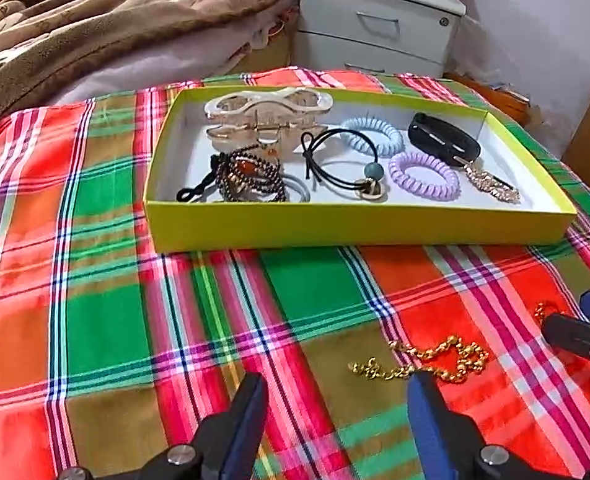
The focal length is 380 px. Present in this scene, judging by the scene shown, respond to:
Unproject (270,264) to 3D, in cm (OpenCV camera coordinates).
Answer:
(-1.3, 1.3, 20.2)

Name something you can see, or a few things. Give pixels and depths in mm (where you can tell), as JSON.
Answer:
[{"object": "plaid cloth", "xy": [156, 353], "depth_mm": 158}, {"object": "yellow-green tray", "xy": [354, 226], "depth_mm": 199}, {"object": "brown blanket", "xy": [32, 36]}, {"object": "gold chain", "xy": [429, 362]}, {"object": "grey nightstand", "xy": [379, 24], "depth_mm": 809}]

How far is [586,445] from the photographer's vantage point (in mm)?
131

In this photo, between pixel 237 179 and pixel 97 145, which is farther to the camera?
pixel 97 145

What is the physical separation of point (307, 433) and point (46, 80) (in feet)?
1.741

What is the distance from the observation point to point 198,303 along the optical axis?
180 millimetres

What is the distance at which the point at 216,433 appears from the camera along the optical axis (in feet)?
0.271

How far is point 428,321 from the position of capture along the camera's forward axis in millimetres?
182

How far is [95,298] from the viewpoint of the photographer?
0.175 metres

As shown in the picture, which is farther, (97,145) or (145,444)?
(97,145)

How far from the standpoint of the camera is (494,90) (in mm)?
1034

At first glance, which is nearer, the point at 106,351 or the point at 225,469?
the point at 225,469

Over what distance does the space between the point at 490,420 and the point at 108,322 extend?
18.8 cm

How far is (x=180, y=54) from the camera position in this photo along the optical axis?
56.4 centimetres

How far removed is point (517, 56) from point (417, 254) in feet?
4.317

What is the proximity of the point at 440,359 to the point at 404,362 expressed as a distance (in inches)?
0.78

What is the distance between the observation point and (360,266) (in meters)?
0.204

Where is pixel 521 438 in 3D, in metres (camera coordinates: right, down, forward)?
(0.105, 0.091, 0.138)
